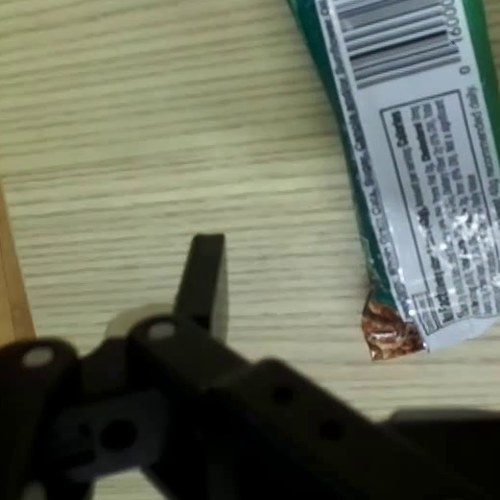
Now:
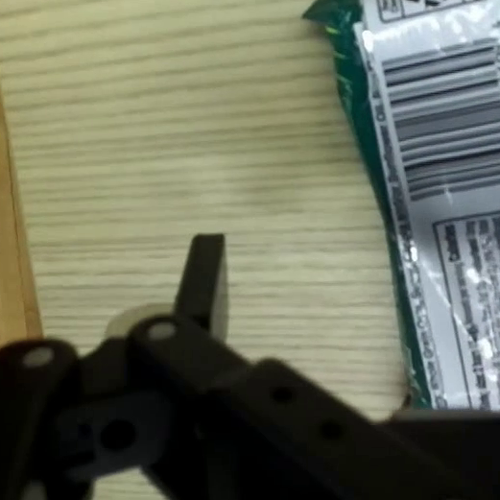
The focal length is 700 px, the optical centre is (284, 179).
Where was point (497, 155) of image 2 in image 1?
[435, 39]
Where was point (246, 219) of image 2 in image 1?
[207, 133]
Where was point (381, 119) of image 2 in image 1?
[325, 13]
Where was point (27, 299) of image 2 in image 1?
[14, 299]
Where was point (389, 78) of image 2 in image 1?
out of view
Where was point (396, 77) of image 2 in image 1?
out of view
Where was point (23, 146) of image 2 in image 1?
out of view
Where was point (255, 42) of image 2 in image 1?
out of view
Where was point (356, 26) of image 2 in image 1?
out of view
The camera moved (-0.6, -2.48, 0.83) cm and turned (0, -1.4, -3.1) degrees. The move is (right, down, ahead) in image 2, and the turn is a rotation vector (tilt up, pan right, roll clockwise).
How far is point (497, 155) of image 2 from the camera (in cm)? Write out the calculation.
In image 1: (435, 39)
Lens distortion: small
Without the rotation = (435, 39) rotated by (0, 1.4, 3.1) degrees = (460, 47)
Disparity in y = 47 - 155 = -108 px
Pixels from centre = 47 - 179 = -132 px
Depth = (focal length * move down - pixels from centre * move ahead) / disparity = (700 * (-2.48) - (-132) * 0.83) / (-108) = (-1736 - (-109.56)) / (-108) = -1626.44 / (-108) = 15.1 cm
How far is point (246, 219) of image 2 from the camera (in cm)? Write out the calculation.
In image 1: (207, 133)
Lens distortion: small
Without the rotation = (207, 133) rotated by (0, 1.4, 3.1) degrees = (227, 129)
Disparity in y = 129 - 219 = -90 px
Pixels from centre = 129 - 179 = -50 px
Depth = (focal length * move down - pixels from centre * move ahead) / disparity = (700 * (-2.48) - (-50) * 0.83) / (-90) = (-1736 - (-41.5)) / (-90) = -1694.5 / (-90) = 18.8 cm
